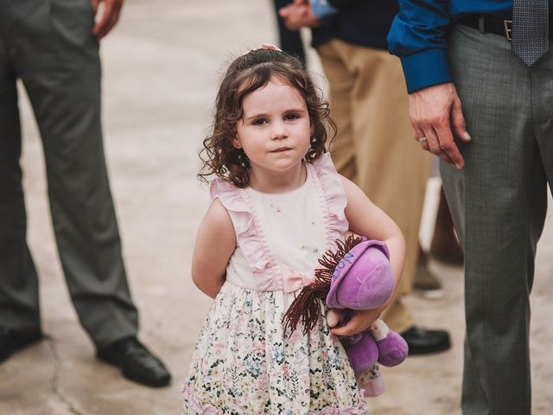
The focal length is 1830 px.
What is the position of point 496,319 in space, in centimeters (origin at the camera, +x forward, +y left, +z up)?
(490, -59, -30)

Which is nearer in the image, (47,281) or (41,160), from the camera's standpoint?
(47,281)

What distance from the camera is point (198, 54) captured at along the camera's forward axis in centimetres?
1842

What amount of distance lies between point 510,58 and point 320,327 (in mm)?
802

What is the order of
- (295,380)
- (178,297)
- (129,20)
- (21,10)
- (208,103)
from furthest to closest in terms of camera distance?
1. (129,20)
2. (208,103)
3. (178,297)
4. (21,10)
5. (295,380)

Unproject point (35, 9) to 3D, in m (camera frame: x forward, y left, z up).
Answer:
(6.42, 0.84, 0.69)

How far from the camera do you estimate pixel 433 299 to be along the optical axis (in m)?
8.05

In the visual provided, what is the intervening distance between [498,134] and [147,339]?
3197mm

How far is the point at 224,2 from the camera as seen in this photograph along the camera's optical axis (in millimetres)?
24845

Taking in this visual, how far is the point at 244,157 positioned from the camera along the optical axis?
4.62 meters

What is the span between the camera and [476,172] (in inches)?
185

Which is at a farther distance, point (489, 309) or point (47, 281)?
point (47, 281)

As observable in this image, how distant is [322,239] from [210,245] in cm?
28

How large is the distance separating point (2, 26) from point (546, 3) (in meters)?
2.69

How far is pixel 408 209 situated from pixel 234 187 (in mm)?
2378

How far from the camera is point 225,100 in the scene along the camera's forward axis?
174 inches

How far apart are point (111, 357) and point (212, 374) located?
98.0 inches

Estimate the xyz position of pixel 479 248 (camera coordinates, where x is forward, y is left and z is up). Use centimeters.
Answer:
(482, -54, -11)

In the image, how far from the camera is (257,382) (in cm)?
445

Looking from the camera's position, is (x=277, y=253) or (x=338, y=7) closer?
(x=277, y=253)

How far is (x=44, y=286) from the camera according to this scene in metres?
8.53

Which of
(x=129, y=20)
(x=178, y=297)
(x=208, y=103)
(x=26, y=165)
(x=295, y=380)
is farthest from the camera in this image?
(x=129, y=20)

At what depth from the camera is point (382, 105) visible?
6726mm
